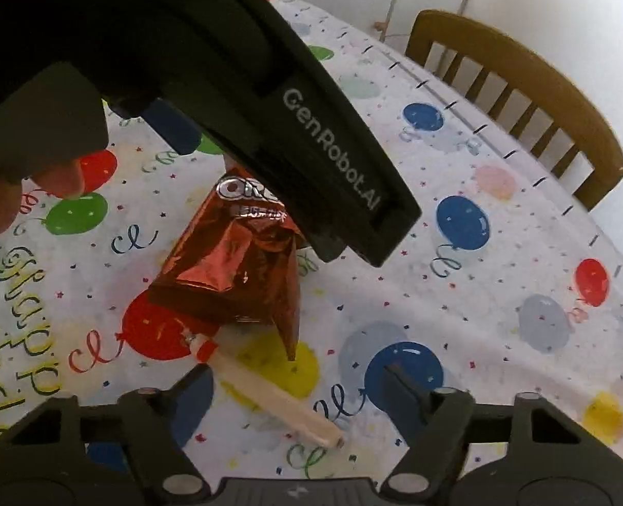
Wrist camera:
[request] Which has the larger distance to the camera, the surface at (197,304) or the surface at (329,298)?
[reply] the surface at (329,298)
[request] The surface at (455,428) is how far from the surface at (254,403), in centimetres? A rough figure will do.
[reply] 11 centimeters
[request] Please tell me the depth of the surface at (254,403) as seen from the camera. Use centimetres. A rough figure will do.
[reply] 16 centimeters
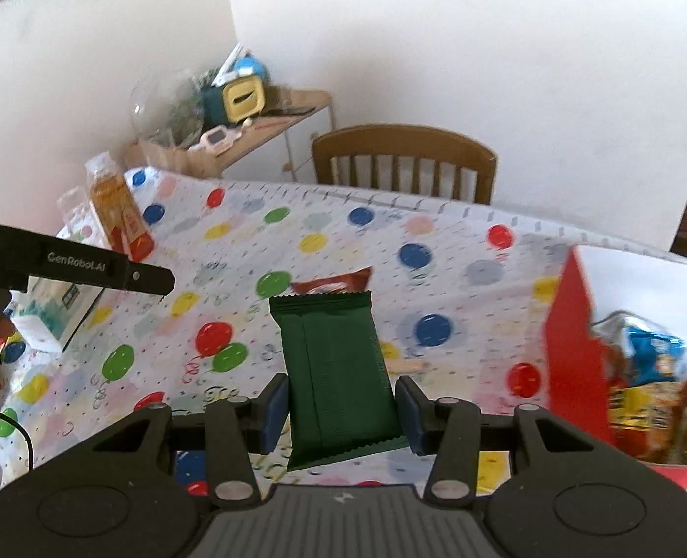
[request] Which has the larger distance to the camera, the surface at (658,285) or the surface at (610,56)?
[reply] the surface at (610,56)
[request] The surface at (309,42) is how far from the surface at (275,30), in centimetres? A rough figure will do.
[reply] 14 centimeters
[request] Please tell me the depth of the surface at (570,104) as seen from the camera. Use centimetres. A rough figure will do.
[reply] 83 centimeters
